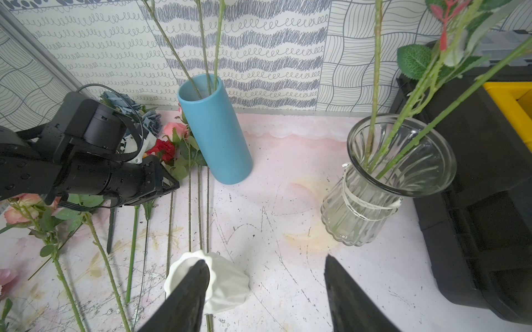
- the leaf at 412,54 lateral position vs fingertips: Right 157 millimetres.
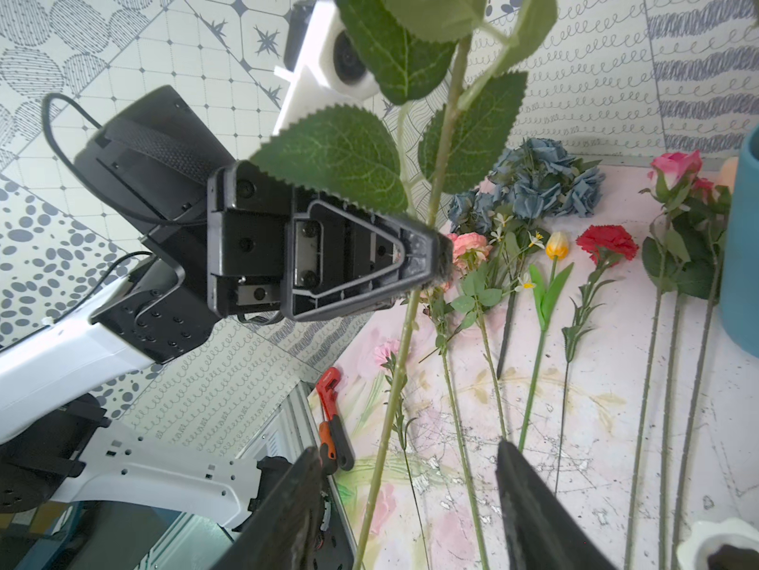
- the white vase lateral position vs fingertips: Right 153 millimetres.
